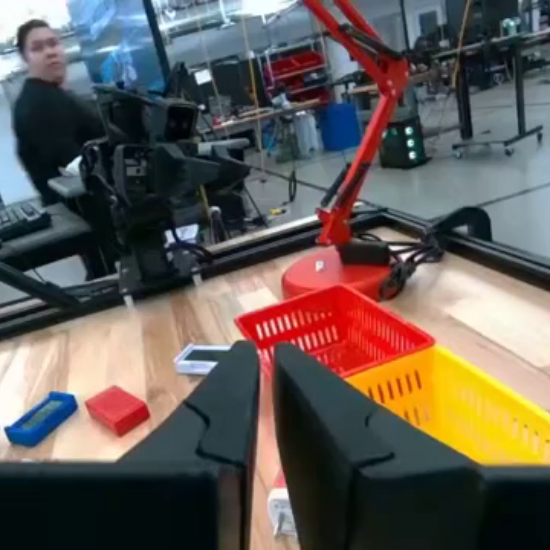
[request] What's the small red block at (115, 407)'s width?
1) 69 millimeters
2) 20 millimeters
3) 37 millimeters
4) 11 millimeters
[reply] 3)
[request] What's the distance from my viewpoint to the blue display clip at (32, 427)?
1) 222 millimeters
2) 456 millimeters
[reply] 2)
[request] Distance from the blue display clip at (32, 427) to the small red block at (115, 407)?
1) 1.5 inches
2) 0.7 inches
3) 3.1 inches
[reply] 3)
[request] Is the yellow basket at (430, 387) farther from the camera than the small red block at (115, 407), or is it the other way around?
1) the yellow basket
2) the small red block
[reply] 2)
